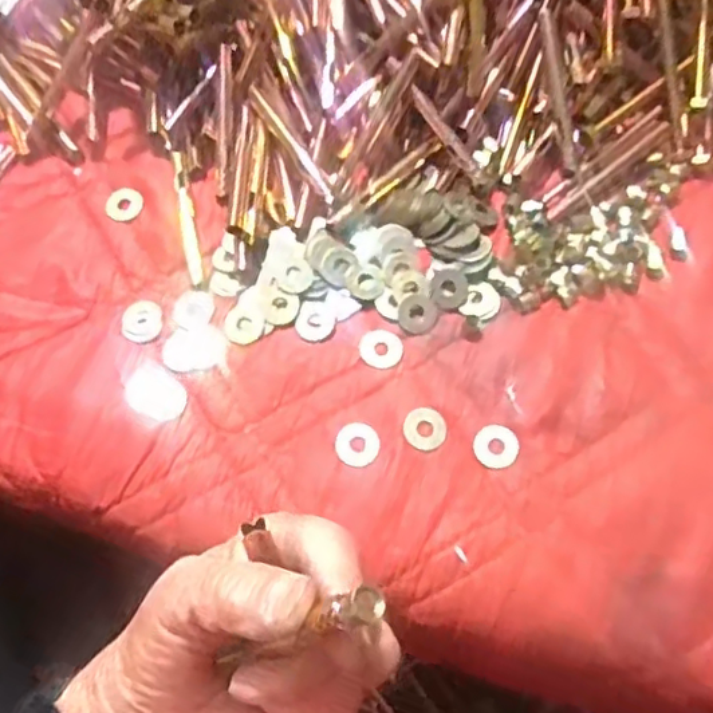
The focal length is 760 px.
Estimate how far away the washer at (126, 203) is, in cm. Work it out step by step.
Edges: (105, 205), (143, 205)
Real size: about 2.3 cm
Size in pixels = 143 - 105 = 38 px
Depth = focal length * real size / size in pixels = 760 * 2.3 / 38 = 46.0 cm
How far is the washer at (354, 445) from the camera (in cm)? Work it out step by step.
Edges: (334, 445), (380, 445)
Real size: about 2.3 cm
Size in pixels = 380 - 334 = 46 px
Depth = focal length * real size / size in pixels = 760 * 2.3 / 46 = 38.0 cm
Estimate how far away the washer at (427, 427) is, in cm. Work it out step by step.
Edges: (402, 429), (446, 429)
Real size: about 2.3 cm
Size in pixels = 446 - 402 = 44 px
Depth = focal length * real size / size in pixels = 760 * 2.3 / 44 = 39.7 cm
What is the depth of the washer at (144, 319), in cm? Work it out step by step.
Edges: (141, 299), (141, 344)
Real size: about 2.5 cm
Size in pixels = 344 - 299 = 45 px
Depth = focal length * real size / size in pixels = 760 * 2.5 / 45 = 42.2 cm
